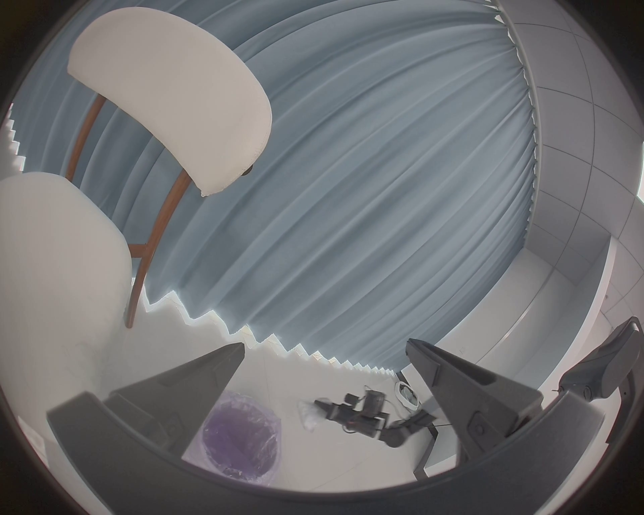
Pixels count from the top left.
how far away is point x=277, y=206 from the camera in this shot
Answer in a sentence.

It's 538 mm away.

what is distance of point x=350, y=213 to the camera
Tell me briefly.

Around 627 mm.

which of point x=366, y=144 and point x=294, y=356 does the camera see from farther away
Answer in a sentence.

My answer is point x=294, y=356.

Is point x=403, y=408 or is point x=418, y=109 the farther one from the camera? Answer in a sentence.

It's point x=403, y=408.

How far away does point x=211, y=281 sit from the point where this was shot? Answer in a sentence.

It's 594 mm away.

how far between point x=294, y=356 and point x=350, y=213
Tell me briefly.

About 947 mm.

